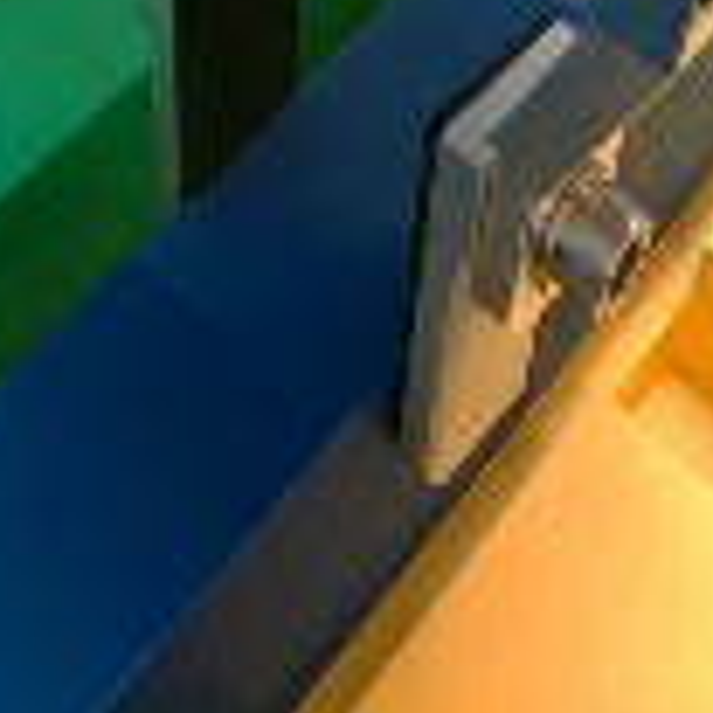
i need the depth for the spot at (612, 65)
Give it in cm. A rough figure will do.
12 cm
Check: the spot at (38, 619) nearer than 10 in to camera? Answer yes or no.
Yes
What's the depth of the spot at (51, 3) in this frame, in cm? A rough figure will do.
18 cm
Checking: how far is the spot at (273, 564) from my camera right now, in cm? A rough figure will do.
13 cm
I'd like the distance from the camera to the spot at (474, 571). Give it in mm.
164 mm
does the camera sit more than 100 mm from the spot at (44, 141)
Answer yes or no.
Yes
